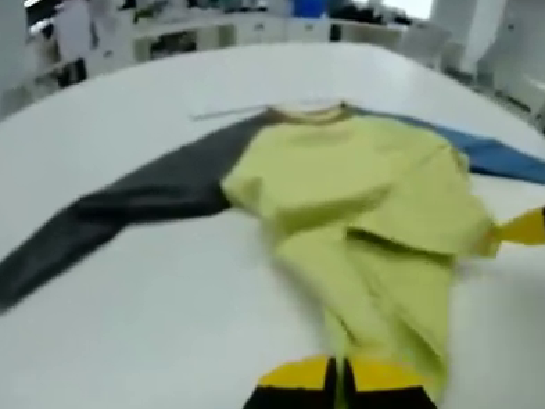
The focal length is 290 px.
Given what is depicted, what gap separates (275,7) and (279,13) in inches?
3.95

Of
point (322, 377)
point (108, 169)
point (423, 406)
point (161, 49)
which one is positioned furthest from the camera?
point (161, 49)

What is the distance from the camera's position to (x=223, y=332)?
0.18m

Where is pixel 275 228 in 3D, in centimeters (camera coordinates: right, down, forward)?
(0.2, 1.8, 23.4)

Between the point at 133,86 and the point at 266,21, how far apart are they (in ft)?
5.81

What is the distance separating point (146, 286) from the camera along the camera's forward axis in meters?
0.21

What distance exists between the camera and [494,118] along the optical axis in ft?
1.62

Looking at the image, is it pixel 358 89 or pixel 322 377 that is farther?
pixel 358 89

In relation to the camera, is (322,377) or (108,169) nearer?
(322,377)

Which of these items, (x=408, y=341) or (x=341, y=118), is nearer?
(x=408, y=341)

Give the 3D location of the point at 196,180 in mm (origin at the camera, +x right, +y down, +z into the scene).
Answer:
(-79, -25, 297)

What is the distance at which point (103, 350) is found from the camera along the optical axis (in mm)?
165

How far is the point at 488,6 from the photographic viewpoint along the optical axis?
99.89 inches

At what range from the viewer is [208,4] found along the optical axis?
15.166ft

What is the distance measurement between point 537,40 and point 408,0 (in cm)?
236.5

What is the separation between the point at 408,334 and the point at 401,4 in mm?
5829

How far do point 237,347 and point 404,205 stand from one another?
0.18m

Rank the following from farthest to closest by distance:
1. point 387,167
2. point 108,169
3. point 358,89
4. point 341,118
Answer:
point 358,89
point 341,118
point 108,169
point 387,167

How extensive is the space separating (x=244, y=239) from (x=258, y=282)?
45 mm

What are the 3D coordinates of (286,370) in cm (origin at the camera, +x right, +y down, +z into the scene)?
(0.3, 6.0, 9.5)

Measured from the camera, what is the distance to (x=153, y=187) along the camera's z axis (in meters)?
0.29

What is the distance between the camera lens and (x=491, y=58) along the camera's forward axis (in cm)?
293.8

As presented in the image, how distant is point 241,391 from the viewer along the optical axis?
0.481 ft
